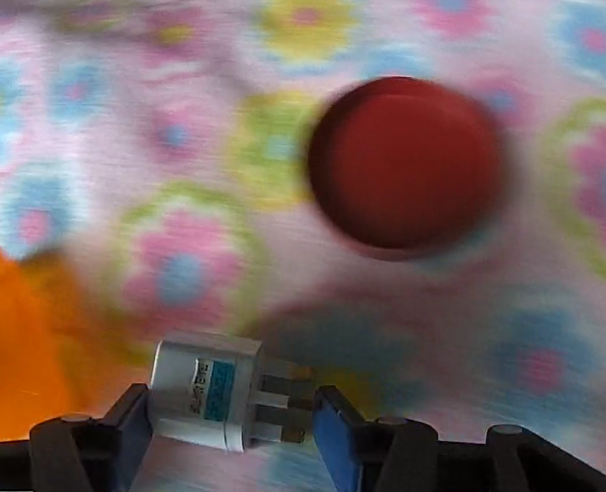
Q: Which is closer to where the photo was taken from, the surface at (450, 27) or the surface at (203, 490)?
A: the surface at (203, 490)
Q: depth check: the red round lid at (402, 162) vs the white plug adapter at (216, 394), which is farther
A: the red round lid
Q: From the camera's point of view, is the surface at (342, 416) or the surface at (356, 143) farther away?
A: the surface at (356, 143)
Q: The surface at (51, 475): less than 200 mm from camera?
A: yes
Q: Compute the depth of the surface at (487, 475) in camera coordinates.
A: 83 mm
